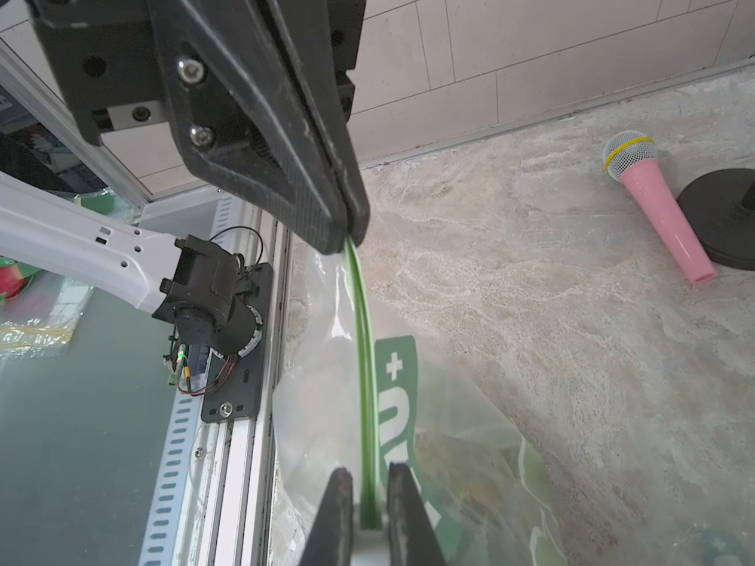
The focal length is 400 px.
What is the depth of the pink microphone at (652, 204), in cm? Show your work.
Physical size: about 16.7 cm
Endpoints: (619, 134), (689, 280)
Apparent size = sqrt((689 - 619)^2 + (280 - 134)^2) = 162 px
Distance = focal length * physical size / apparent size = 400 * 16.7 / 162 = 41.2 cm
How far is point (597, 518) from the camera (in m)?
0.329
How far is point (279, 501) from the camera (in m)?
0.414
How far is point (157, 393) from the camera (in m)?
0.528
